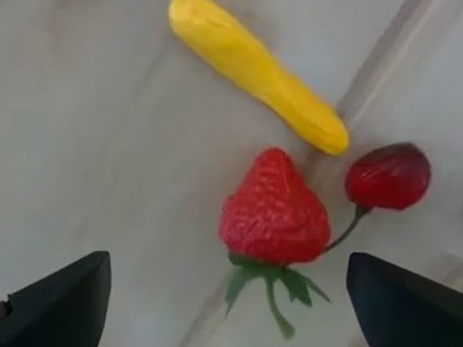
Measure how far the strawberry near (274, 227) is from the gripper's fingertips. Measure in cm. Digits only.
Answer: 1.6
